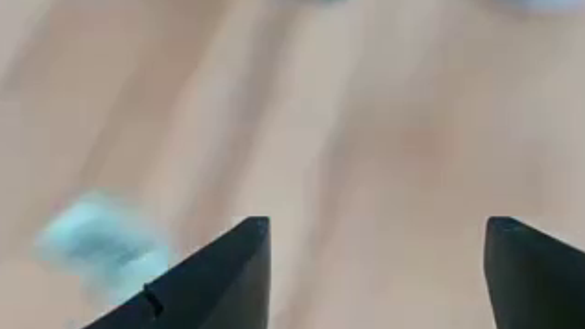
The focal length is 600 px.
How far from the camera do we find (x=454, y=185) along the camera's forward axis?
1.007 ft

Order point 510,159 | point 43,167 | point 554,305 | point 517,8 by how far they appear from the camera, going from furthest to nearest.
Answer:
point 517,8 → point 510,159 → point 43,167 → point 554,305

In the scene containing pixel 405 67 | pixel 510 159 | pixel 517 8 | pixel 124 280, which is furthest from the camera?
pixel 517 8

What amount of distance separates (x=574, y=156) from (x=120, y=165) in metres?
0.243

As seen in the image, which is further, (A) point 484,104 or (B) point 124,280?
(A) point 484,104

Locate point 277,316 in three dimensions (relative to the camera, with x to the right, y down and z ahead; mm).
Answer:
(-6, 67, 267)

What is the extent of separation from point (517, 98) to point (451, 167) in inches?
2.63

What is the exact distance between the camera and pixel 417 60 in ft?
1.140

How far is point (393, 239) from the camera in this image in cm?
29.0

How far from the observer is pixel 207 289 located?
7.6cm

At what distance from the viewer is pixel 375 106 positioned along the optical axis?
328mm

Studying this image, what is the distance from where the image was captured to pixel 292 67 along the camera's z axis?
0.336 meters

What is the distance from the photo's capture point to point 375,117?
0.325 meters

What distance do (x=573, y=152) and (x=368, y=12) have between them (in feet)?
0.477

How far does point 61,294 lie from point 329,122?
154mm

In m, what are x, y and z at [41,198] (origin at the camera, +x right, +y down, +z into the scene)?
(-0.118, 0.016, 0.285)

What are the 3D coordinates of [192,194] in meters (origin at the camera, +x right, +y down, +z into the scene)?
(-0.048, 0.014, 0.293)

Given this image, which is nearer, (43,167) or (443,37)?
(43,167)

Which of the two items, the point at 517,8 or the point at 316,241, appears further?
the point at 517,8

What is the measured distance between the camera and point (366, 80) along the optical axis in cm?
33.6

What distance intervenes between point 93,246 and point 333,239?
110mm

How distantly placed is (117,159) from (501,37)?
23.8 cm

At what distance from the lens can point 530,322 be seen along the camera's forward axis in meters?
0.087
